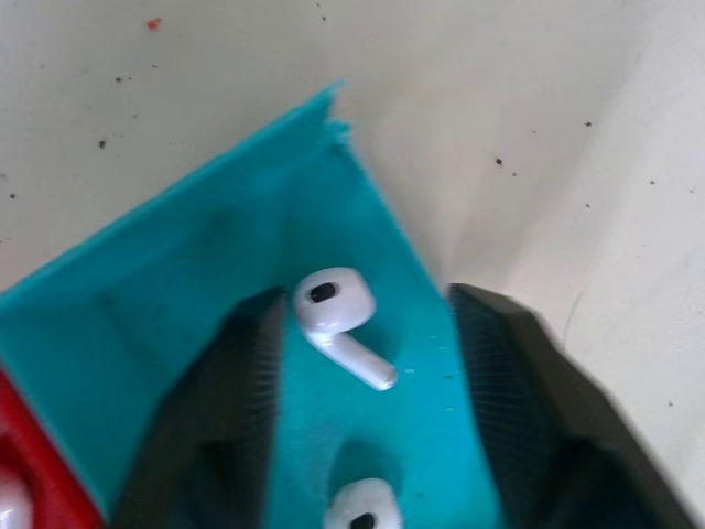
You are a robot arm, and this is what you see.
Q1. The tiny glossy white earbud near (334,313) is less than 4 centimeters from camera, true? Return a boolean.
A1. false

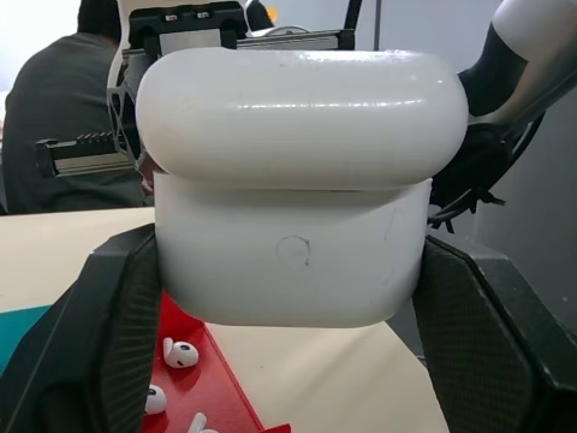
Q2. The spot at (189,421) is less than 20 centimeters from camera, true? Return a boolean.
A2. false

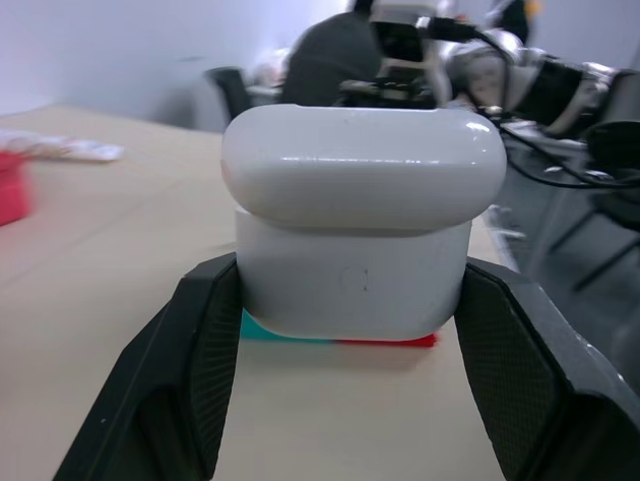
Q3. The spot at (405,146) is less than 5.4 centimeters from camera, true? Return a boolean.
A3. false

